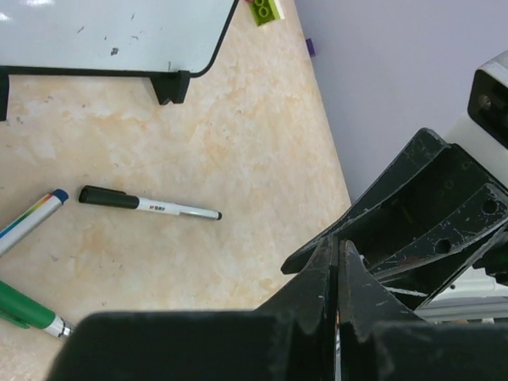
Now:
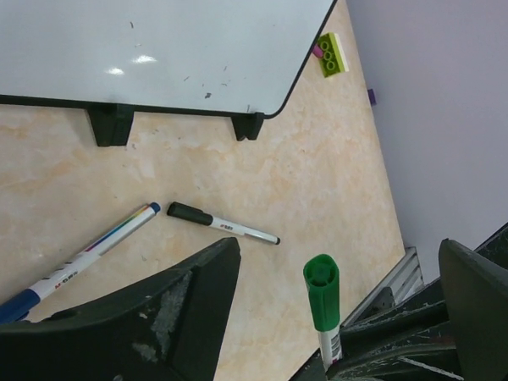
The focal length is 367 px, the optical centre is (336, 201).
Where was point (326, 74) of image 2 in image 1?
[259, 22]
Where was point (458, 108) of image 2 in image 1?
[401, 59]
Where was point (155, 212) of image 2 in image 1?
[61, 200]
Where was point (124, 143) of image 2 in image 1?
[2, 117]
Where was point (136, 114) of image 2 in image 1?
[15, 79]
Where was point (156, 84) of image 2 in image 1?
[37, 37]
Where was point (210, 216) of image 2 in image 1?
[135, 197]
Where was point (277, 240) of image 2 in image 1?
[218, 215]
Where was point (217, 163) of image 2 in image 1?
[137, 134]
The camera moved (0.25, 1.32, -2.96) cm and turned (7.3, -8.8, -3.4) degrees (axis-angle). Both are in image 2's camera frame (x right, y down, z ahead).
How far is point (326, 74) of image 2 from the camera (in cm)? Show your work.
Same point in image 1: (259, 22)
Lens distortion: small
Without the rotation = (259, 22) rotated by (-7.3, 8.8, 3.4) degrees = (328, 77)
Parallax in y = 77 − 74 = 3 px, too small to triangulate
Estimated depth ≈ 61.0 cm
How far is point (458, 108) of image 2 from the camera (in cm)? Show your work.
Same point in image 1: (401, 59)
Lens distortion: small
Without the rotation = (401, 59) rotated by (-7.3, 8.8, 3.4) degrees = (464, 112)
Parallax in x = 464 − 458 = 6 px, too small to triangulate
Estimated depth ≈ 76.3 cm
